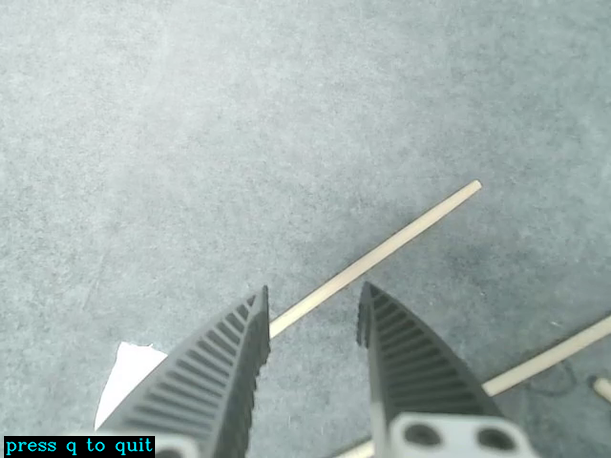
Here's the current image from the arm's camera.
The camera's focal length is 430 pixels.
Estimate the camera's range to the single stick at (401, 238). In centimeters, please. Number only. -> 18.6
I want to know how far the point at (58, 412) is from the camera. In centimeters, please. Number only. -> 18.5
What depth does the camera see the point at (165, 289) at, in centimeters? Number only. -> 18.9
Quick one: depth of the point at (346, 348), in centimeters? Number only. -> 18.5
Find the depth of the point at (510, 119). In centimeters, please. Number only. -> 19.2
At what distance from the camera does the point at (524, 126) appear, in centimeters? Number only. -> 19.2
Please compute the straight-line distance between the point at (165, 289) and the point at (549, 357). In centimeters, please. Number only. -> 16.6
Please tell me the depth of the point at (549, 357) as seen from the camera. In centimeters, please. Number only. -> 18.1
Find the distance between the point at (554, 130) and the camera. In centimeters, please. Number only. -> 19.2
